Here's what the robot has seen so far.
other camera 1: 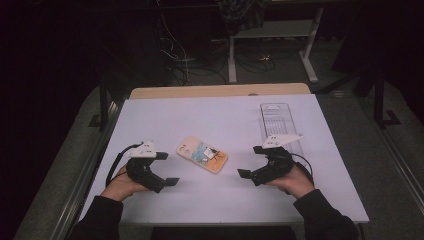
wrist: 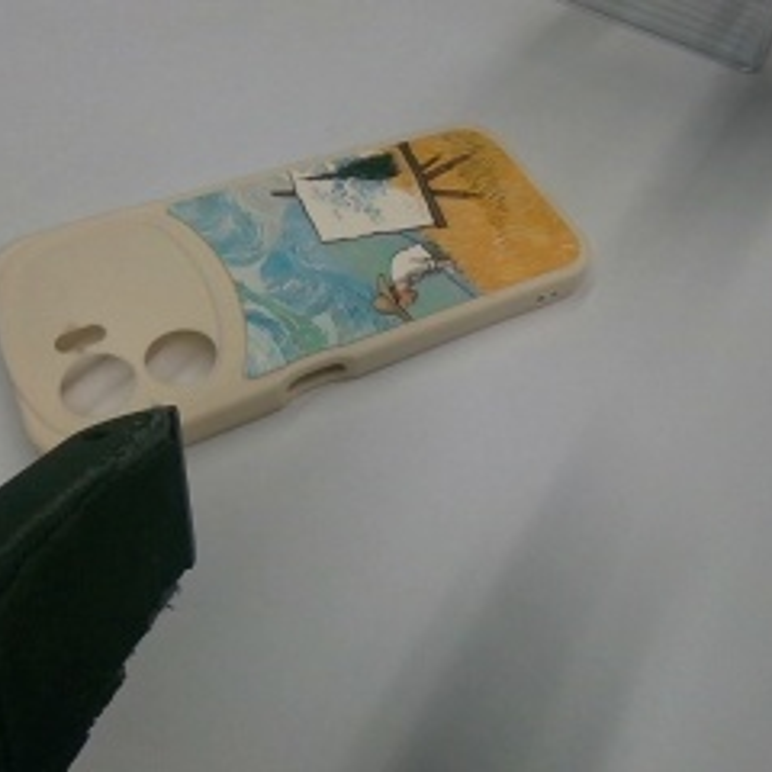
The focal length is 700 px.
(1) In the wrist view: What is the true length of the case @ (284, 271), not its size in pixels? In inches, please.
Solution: 6.6
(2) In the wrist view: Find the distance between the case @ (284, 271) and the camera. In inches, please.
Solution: 8.2
